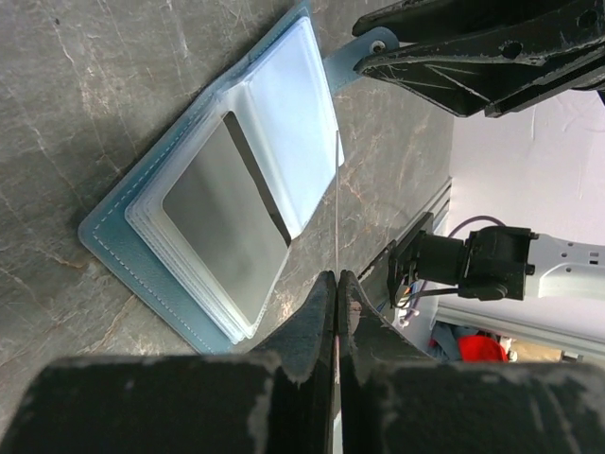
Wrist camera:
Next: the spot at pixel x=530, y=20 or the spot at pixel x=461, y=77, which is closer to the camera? spot at pixel x=530, y=20
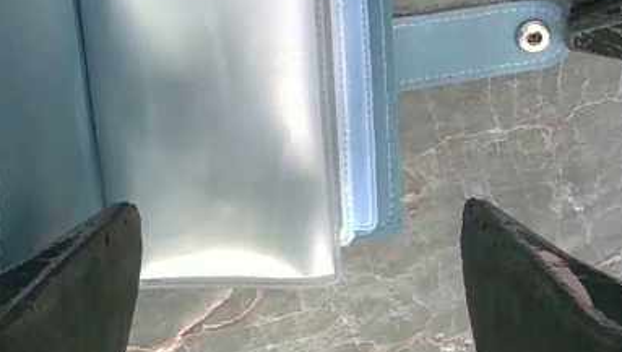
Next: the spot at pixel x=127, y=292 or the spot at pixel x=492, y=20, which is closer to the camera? spot at pixel x=127, y=292
